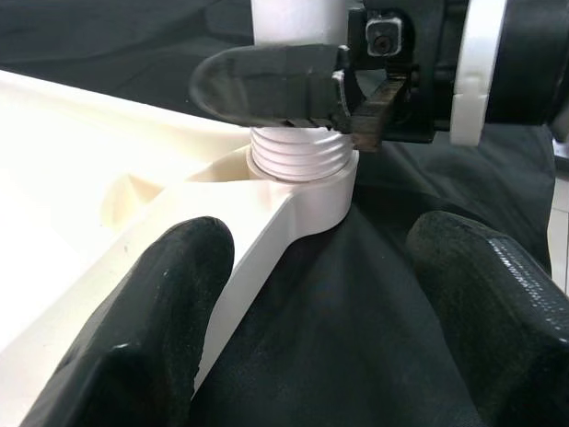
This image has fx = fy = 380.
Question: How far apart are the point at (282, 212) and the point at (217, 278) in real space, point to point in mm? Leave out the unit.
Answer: 78

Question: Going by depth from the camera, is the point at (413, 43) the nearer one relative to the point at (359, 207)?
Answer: yes

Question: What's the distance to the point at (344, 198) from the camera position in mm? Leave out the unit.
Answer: 191

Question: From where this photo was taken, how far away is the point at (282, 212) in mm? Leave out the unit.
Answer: 165

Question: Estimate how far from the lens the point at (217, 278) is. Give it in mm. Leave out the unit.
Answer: 90

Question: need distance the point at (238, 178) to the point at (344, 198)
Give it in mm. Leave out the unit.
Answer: 55

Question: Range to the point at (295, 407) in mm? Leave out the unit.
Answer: 142

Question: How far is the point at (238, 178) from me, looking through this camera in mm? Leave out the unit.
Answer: 193

